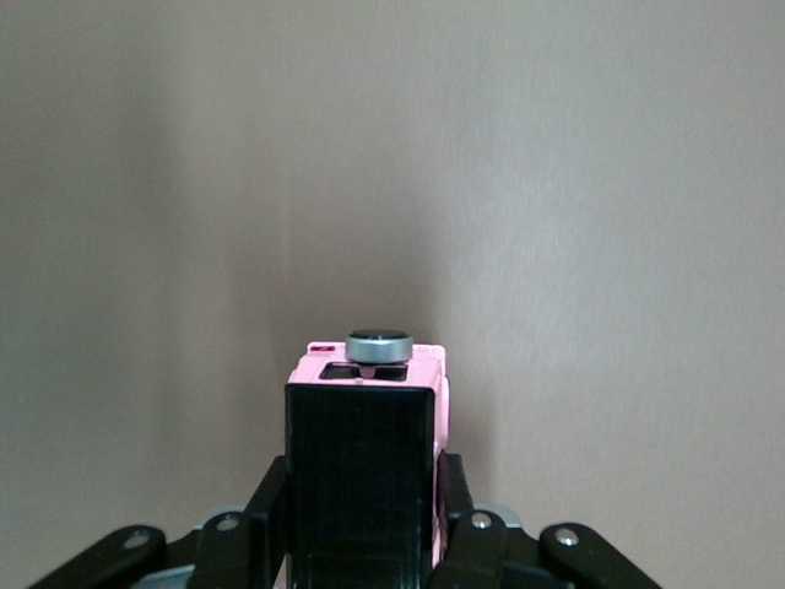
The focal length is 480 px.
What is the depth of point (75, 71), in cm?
18.1
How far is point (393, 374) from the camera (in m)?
0.142
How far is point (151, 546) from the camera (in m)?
0.106
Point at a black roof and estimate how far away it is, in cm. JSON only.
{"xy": [362, 473], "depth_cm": 13.5}
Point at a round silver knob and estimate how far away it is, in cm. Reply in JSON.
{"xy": [378, 345], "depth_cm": 14.8}
